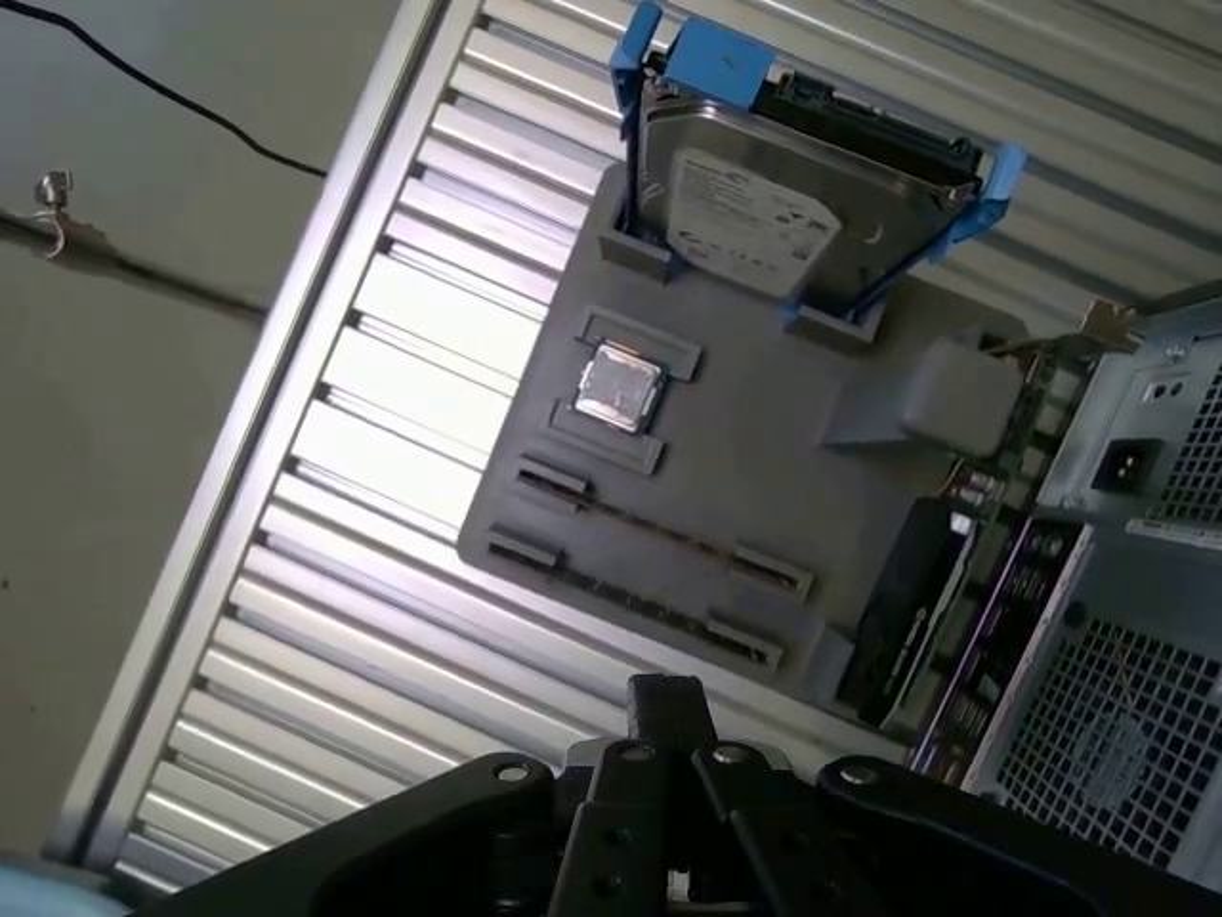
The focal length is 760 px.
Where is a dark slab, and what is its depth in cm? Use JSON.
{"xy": [913, 595], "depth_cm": 28.8}
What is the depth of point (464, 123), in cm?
36.6
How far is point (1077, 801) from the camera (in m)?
0.25
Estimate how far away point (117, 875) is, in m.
0.38
